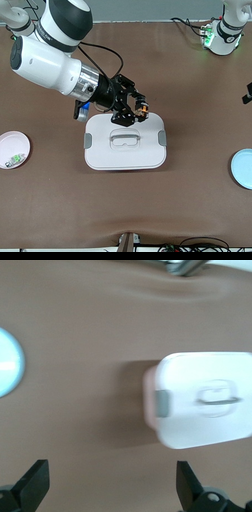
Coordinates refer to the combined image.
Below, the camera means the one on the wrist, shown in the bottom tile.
From the lens, the box at x=205, y=398 is about 21.6 inches away.
In this image, the depth of pixel x=55, y=376 is roughly 22.9 inches.
Pixel x=210, y=441 appears at a camera distance of 22.2 inches.
In the real scene, pixel x=186, y=451 and the box at x=205, y=398 are separated by 10.0 inches, point to point.
Of pixel x=77, y=417 and pixel x=186, y=451, nearest the camera position is pixel x=77, y=417.
